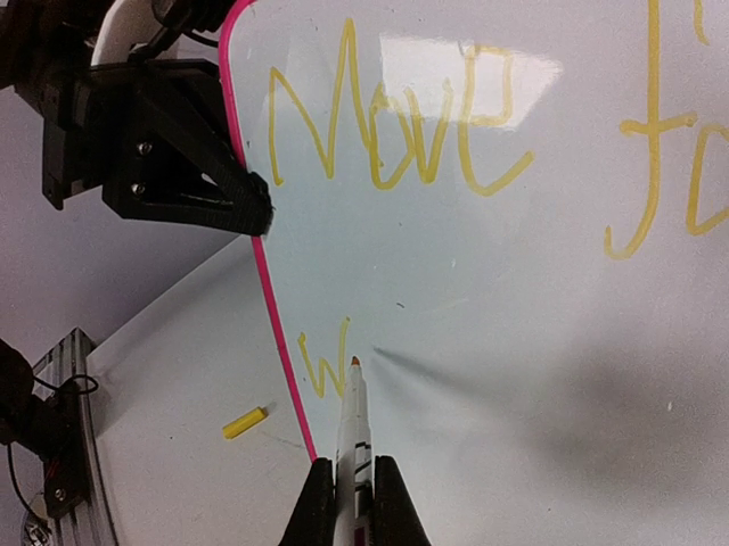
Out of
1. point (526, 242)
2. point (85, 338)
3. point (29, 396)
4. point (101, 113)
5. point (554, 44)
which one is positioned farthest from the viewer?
point (85, 338)

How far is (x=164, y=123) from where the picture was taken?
14.0 centimetres

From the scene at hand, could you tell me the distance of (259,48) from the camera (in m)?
0.13

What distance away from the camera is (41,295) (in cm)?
44.4

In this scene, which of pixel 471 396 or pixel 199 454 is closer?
pixel 471 396

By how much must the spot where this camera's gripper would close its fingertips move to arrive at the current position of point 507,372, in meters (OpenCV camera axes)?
(0.050, -0.017, 0.033)

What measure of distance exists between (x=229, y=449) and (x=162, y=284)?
33.9 centimetres

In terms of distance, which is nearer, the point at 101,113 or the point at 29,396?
the point at 101,113

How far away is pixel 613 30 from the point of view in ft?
0.23

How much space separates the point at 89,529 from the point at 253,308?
0.31 meters

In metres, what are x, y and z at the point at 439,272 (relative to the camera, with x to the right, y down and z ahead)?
(0.027, -0.001, 0.128)

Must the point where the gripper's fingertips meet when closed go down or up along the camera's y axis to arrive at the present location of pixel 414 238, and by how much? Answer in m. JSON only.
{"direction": "up", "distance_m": 0.063}

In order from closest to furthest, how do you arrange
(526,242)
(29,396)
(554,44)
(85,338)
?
(554,44) < (526,242) < (29,396) < (85,338)

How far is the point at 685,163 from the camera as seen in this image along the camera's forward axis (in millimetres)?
74

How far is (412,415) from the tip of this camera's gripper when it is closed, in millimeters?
69

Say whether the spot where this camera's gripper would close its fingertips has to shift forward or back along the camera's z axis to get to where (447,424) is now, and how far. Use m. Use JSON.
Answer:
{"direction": "forward", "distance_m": 0.056}

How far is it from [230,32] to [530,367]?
6.72 inches

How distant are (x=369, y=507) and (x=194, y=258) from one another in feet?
1.87

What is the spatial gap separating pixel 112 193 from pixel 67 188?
2.3 cm

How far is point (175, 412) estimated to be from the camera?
1.201 ft

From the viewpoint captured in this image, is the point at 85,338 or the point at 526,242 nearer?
the point at 526,242

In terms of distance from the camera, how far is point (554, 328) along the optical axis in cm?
11.2

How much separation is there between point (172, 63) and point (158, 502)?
1.165 ft

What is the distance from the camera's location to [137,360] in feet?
1.46

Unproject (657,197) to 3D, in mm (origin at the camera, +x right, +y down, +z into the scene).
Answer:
(80, -21, 82)

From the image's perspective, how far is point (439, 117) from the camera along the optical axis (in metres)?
0.11

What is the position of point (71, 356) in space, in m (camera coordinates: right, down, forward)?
(-0.423, 0.122, 0.470)
